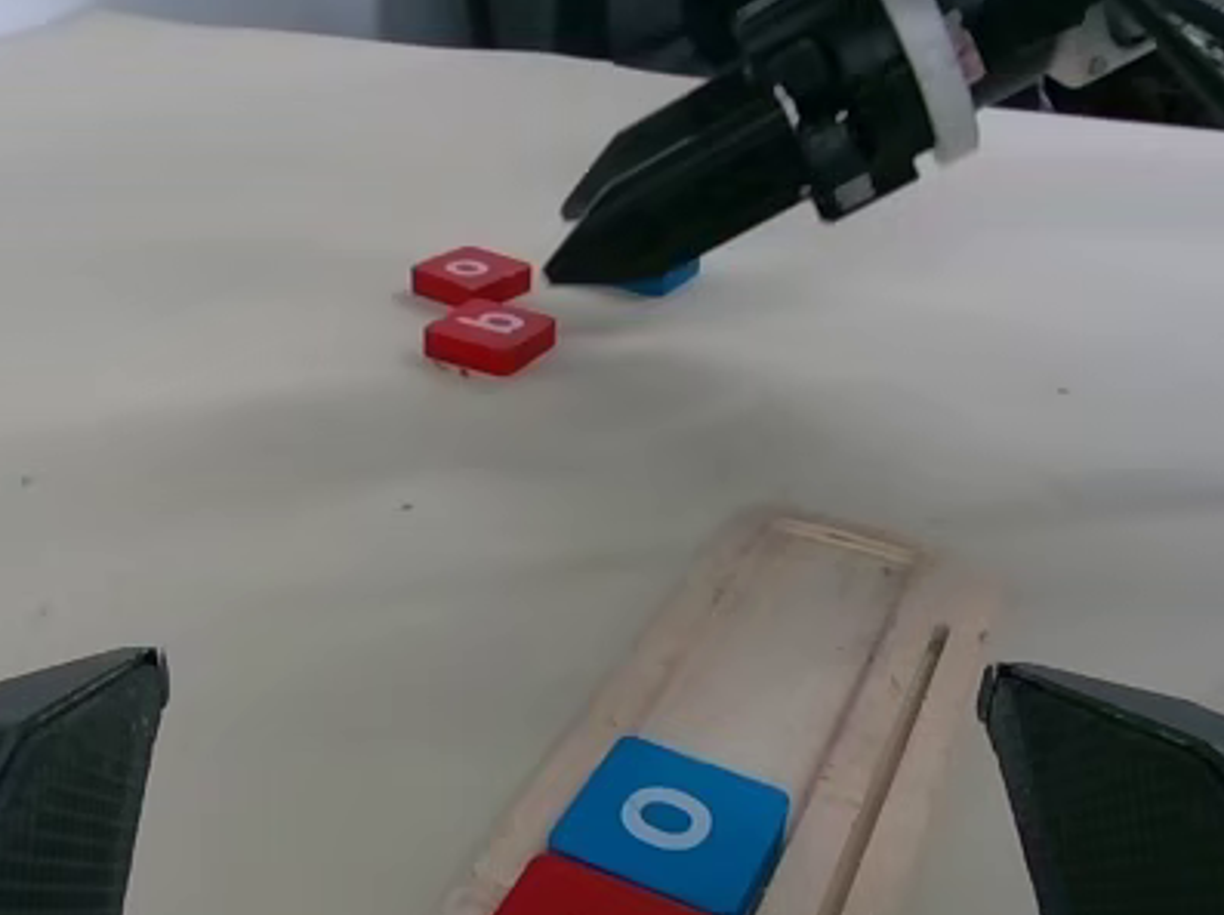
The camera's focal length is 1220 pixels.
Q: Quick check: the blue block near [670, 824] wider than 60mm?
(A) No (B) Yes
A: (A) No
